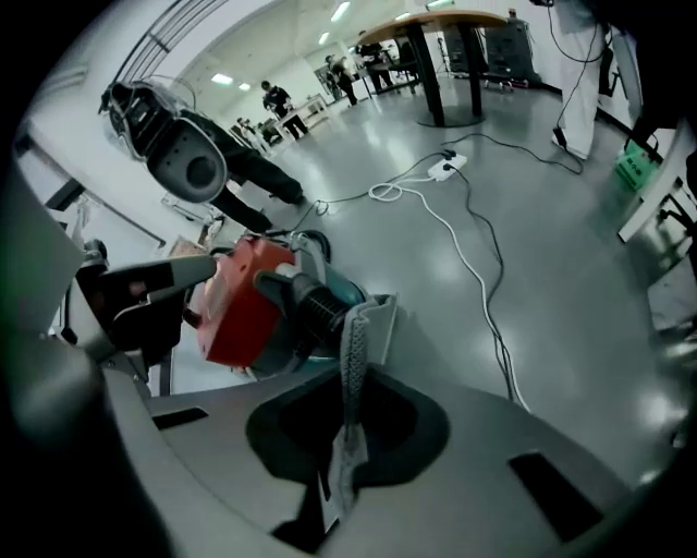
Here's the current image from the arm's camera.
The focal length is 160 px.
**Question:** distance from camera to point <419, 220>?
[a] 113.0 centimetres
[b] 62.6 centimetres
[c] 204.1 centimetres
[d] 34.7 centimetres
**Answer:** [b]

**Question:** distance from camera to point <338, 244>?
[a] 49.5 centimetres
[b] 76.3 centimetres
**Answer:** [b]

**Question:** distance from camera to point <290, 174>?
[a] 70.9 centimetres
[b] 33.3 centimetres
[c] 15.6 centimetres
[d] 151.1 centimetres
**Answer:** [d]

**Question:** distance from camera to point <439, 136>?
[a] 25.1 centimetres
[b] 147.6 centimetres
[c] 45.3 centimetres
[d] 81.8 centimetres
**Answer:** [d]

